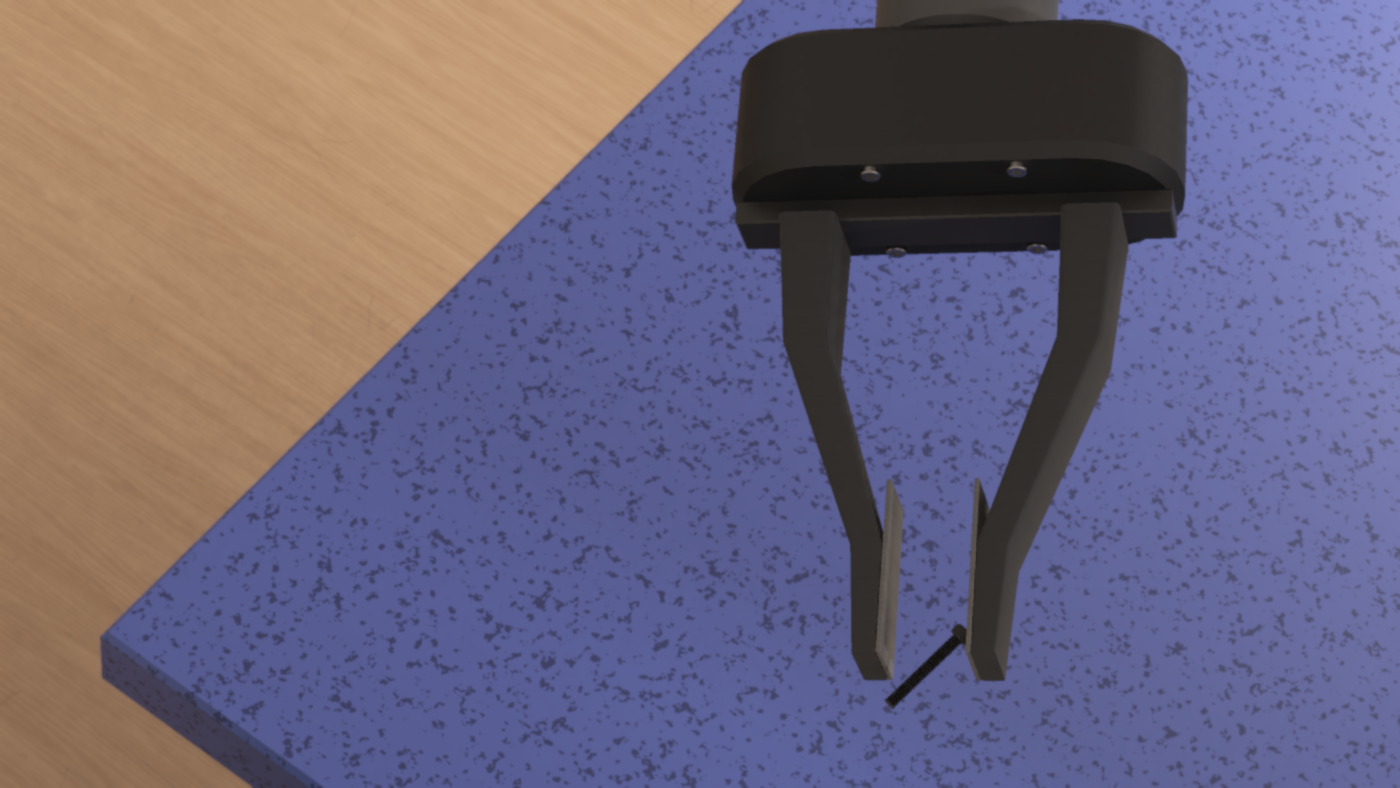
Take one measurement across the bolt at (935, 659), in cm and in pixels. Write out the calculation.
Actual span ≈ 2.4 cm
Endpoints: (889, 706), (966, 629)
Apparent span = sqrt((966 - 889)^2 + (706 - 629)^2) = 109 px
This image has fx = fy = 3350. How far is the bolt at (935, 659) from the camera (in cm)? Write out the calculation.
Depth = focal length * actual span / apparent span = 3350 * 2.4 / 109 = 73.8 cm
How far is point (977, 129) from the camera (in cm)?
76.5
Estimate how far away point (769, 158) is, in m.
0.777
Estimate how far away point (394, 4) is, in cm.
229.3
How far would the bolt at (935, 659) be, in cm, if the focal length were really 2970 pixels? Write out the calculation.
Depth = focal length * actual span / apparent span = 2970 * 2.4 / 109 = 65.4 cm
